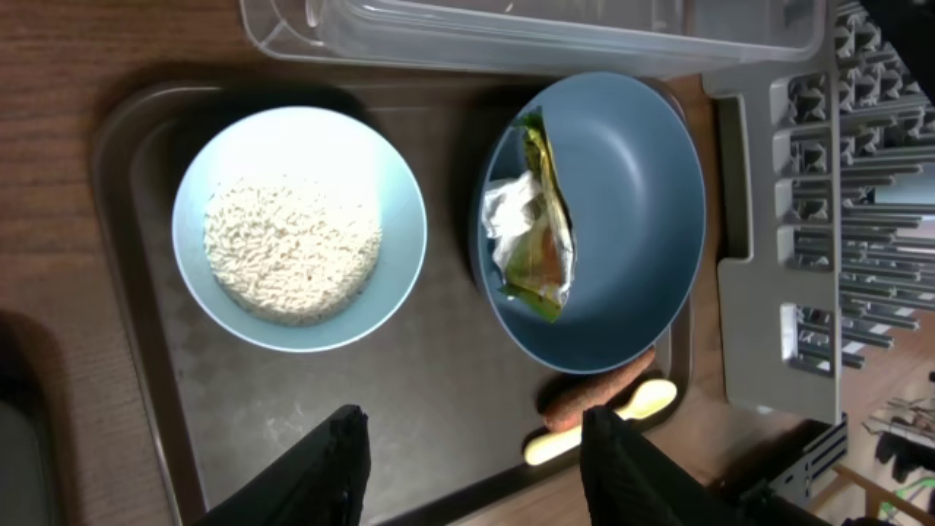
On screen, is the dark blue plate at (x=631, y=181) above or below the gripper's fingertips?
Above.

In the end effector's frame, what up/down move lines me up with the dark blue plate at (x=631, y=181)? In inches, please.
1.4 inches down.

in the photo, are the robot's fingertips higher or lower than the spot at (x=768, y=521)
Higher.

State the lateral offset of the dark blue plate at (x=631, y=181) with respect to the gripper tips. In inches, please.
5.0 inches right.

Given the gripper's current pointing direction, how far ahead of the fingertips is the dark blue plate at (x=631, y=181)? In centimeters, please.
About 29.5 centimeters.

